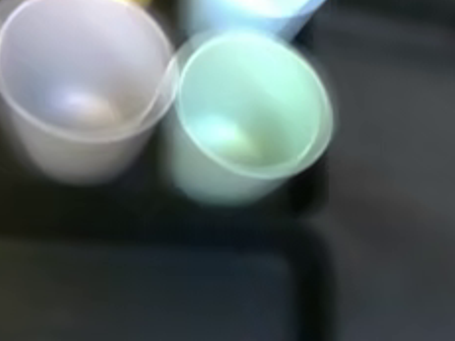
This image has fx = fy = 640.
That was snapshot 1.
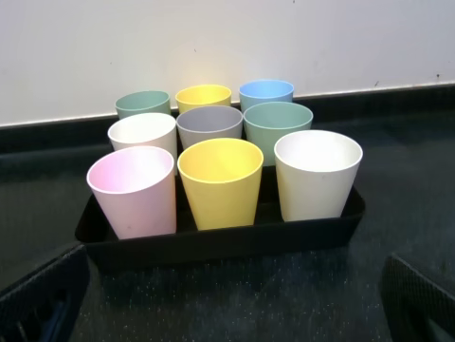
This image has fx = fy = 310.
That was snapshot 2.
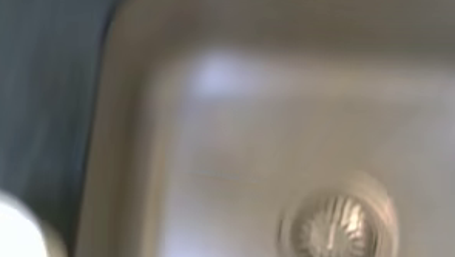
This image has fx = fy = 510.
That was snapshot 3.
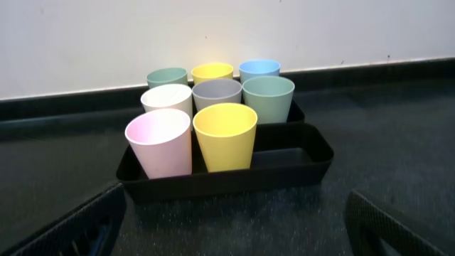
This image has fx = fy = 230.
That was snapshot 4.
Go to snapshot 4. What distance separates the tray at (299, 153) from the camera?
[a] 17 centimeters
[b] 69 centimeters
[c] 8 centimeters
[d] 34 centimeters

[d] 34 centimeters

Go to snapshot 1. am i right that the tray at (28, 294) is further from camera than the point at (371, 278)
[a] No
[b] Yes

[a] No

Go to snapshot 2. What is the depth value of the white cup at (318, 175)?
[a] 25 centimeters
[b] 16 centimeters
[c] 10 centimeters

[a] 25 centimeters

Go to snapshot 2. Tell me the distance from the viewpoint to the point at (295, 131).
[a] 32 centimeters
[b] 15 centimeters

[a] 32 centimeters

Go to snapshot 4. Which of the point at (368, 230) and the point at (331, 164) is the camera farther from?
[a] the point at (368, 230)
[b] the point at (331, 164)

[b] the point at (331, 164)

